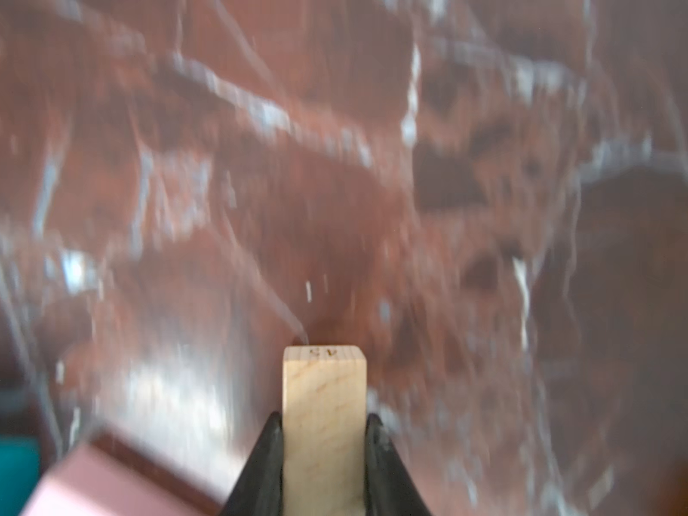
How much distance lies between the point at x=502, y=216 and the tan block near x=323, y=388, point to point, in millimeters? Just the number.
82
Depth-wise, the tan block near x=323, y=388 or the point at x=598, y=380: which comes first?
tan block near x=323, y=388
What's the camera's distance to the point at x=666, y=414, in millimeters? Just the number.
118
